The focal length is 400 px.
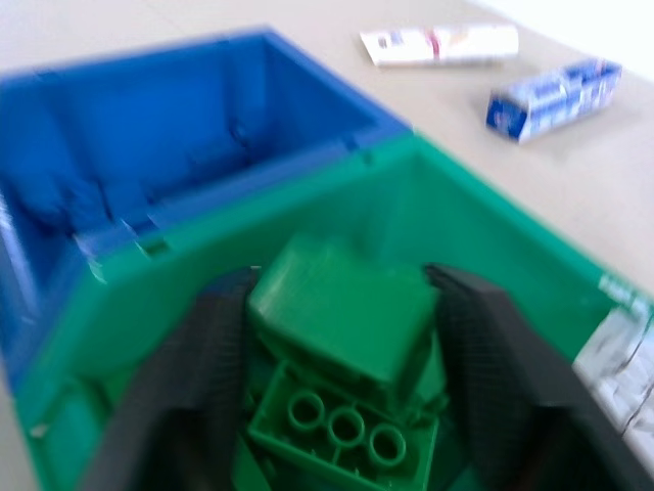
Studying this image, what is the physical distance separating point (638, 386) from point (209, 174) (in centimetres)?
22.9

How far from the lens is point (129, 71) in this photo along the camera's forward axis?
19.8cm

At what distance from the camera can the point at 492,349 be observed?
63 mm

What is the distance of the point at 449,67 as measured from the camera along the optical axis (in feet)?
1.347

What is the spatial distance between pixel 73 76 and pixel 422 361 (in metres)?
0.197

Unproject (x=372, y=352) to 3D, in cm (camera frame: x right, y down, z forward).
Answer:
(1.0, 2.2, 8.2)

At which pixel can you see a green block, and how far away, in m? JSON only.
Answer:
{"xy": [343, 326], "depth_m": 0.085}

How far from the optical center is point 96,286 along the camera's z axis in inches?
4.57

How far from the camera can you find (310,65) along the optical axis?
0.212m

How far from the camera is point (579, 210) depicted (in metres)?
0.278

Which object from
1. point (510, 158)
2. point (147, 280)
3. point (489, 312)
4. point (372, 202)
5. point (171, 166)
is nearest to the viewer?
point (489, 312)

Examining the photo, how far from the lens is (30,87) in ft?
0.579

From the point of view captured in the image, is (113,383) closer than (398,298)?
No

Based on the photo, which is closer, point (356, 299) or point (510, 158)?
point (356, 299)

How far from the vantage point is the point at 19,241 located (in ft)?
0.509

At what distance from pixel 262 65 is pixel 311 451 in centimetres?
20.3

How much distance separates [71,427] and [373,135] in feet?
0.504

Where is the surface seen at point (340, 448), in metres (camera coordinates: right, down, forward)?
(0.006, 0.064, 0.125)
